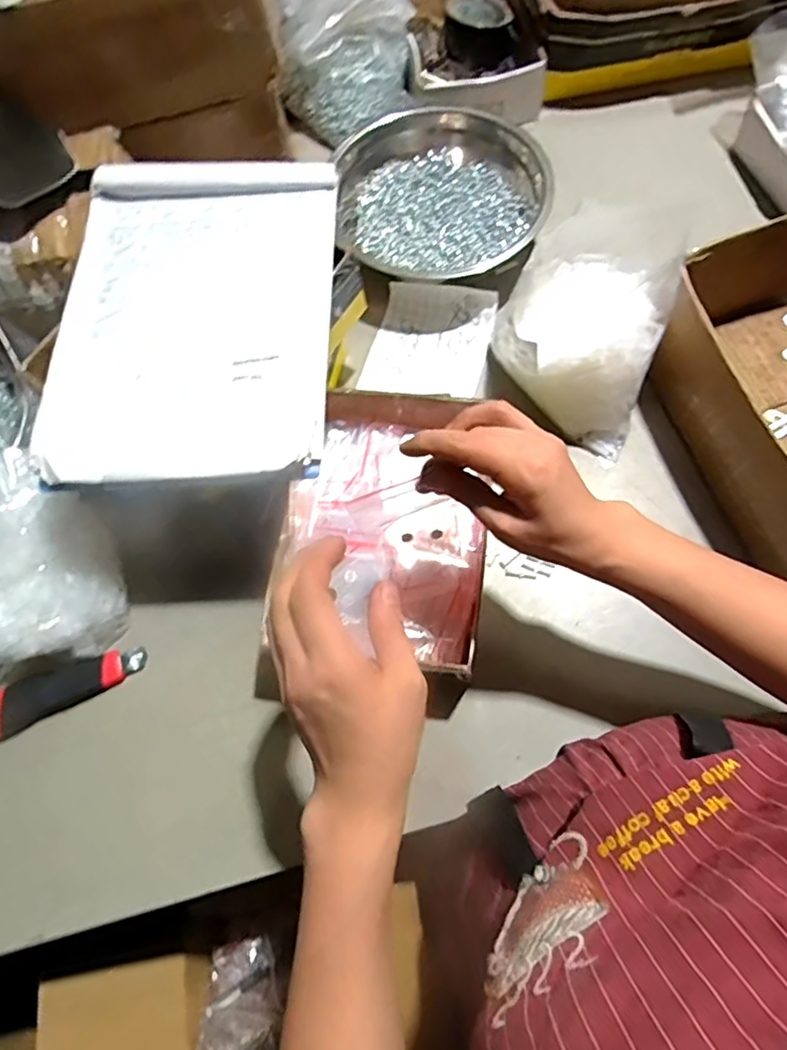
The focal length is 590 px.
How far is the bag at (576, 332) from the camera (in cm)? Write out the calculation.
Edges: (649, 209), (566, 437)
Actual span ≈ 24.2 cm
Span in the image = √((649 − 566)² + (437 − 209)²) = 243 px
Distance from the camera = focal length × actual span / span in the image = 590 × 24.2 / 243 = 58.8 cm
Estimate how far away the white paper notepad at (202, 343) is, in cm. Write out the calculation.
Edges: (183, 162), (183, 481)
Actual span ≈ 26.2 cm
Span in the image = 481 − 162 = 319 px
Distance from the camera = focal length × actual span / span in the image = 590 × 26.2 / 319 = 48.5 cm
